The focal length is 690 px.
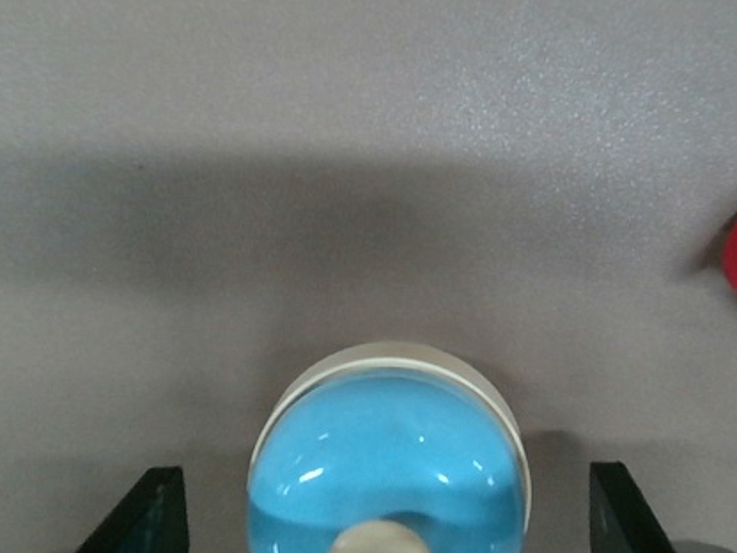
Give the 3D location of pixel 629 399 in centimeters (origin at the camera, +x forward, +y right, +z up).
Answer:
(15.7, 6.1, -2.9)

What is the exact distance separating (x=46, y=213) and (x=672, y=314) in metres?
0.145

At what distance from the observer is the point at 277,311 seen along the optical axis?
16.1 cm

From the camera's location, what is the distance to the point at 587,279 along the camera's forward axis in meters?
0.154

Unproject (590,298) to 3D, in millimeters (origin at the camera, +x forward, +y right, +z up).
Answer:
(154, 51, -5)

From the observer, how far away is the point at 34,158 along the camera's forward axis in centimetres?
16.0

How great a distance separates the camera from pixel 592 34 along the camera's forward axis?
0.145m

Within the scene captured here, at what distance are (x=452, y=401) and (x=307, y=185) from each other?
58 millimetres

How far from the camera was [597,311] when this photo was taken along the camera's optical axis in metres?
0.155

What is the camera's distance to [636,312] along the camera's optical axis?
15.4 centimetres

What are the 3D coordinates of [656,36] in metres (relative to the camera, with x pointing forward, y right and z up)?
(0.144, 0.064, 0.053)

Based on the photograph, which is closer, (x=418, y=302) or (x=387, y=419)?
(x=387, y=419)

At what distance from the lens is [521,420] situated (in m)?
0.161

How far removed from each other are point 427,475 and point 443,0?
99mm

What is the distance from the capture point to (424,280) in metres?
0.157

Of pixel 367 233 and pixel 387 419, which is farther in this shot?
pixel 367 233

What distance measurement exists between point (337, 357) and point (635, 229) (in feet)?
0.242

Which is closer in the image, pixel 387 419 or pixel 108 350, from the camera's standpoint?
pixel 387 419

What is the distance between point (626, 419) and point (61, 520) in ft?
0.445

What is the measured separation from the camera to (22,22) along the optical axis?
6.13 inches

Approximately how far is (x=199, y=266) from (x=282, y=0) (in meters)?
0.063
